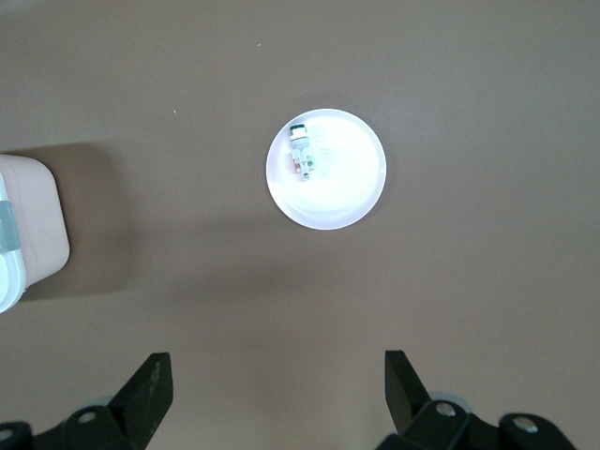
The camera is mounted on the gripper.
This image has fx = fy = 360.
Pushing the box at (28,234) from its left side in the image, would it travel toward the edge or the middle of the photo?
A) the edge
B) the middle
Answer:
B)
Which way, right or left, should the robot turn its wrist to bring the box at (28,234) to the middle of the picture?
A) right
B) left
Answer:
B)
